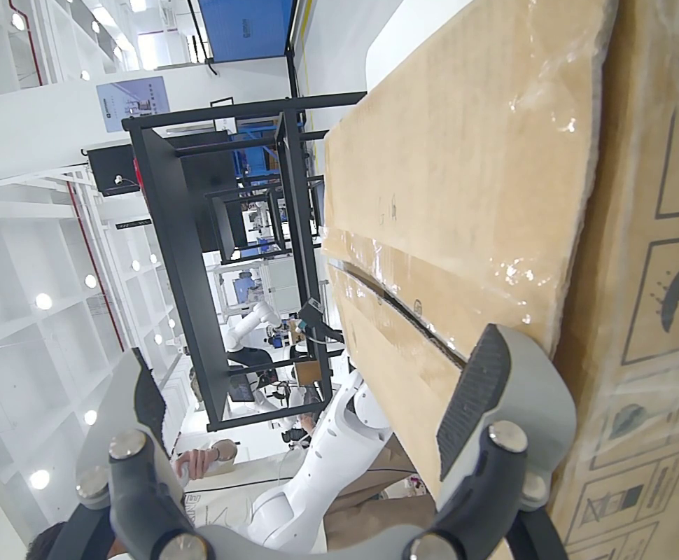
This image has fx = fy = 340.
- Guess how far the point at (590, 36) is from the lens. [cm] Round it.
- About 7 cm.
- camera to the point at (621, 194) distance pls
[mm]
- About 77 mm.
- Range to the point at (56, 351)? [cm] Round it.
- About 389 cm.
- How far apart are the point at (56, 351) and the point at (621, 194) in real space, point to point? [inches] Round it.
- About 208 in.
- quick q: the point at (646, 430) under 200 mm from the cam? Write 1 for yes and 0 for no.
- 1
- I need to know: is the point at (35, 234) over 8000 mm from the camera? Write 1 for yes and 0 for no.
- 0
